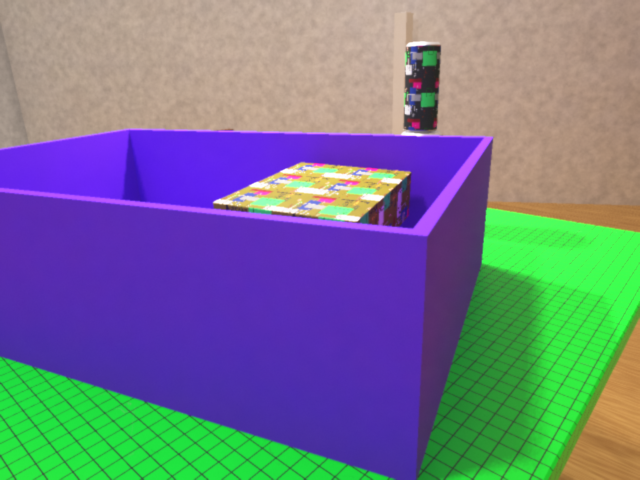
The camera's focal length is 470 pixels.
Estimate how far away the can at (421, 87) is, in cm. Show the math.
True size ≈ 5.0 cm
Opposite edges: (405, 87), (438, 87)
Apparent size = 438 - 405 = 33 px
Distance from the camera = focal length · true size / apparent size = 470 · 5.0 / 33 = 71.2 cm
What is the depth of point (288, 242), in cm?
28.5
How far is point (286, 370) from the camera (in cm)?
31.8
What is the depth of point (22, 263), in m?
0.400
